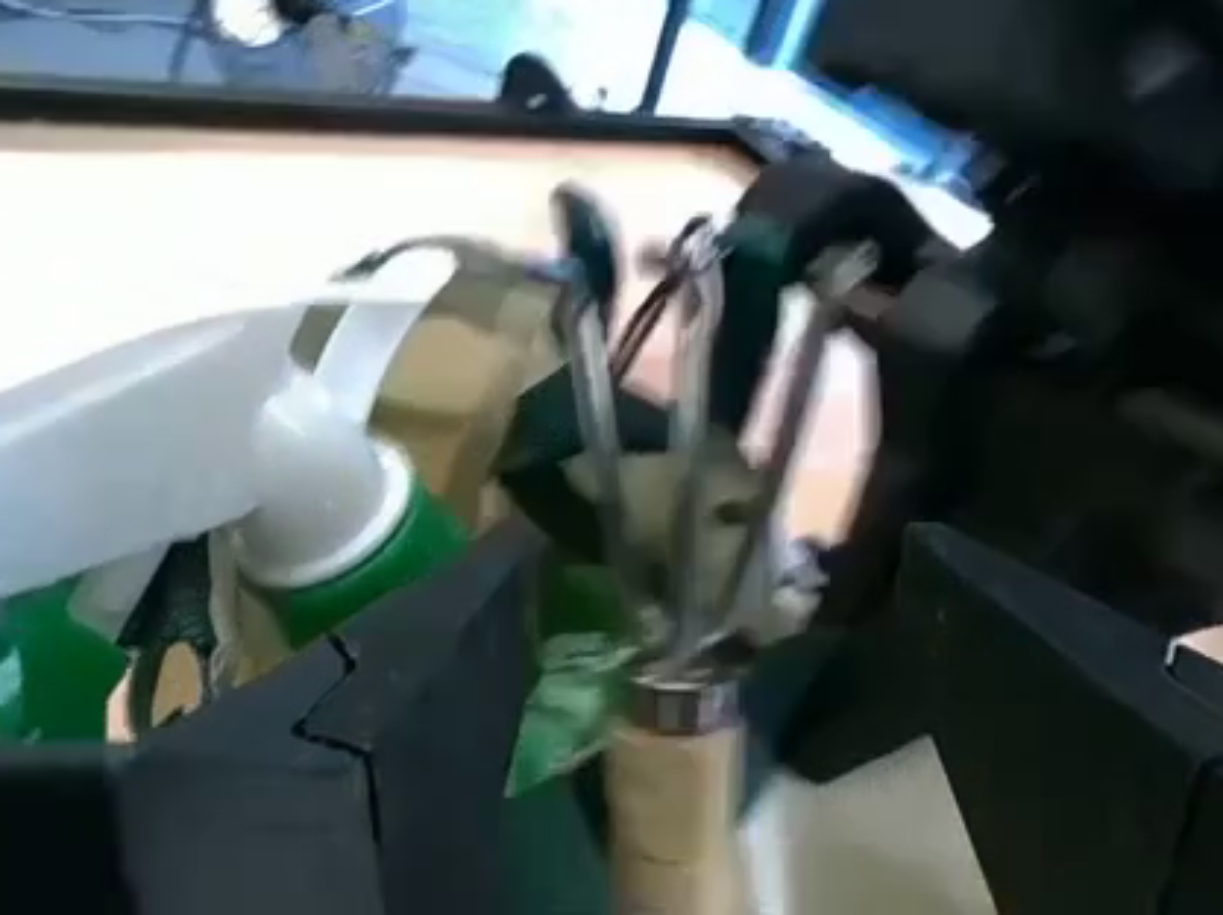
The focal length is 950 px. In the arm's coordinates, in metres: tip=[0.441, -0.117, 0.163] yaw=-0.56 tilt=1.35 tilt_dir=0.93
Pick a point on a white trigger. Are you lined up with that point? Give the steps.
White trigger: at (121, 458)
Spot straight below the gripper: below the image
Error right in the image ≈ -0.071 m
Error up in the image ≈ 0.011 m
Image right, in the arm's axes = (cos(yaw), sin(yaw)) = (cos(-0.56), sin(-0.56)) = (0.847, -0.531)
Image up, in the arm's axes = (-sin(yaw), cos(yaw)) = (0.531, 0.847)
Move = error right × image right + error up × image up = -0.071 × (0.847, -0.531) + 0.011 × (0.531, 0.847) = (-0.054, 0.047) m
New position = tip + move = (0.441, -0.117) + (-0.054, 0.047) = (0.387, -0.070) m
Distance to move = √((-0.054)² + 0.047²) = 0.072 m
Lined up (within 0.02 m)? 0.072 ≥ 0.02, so no
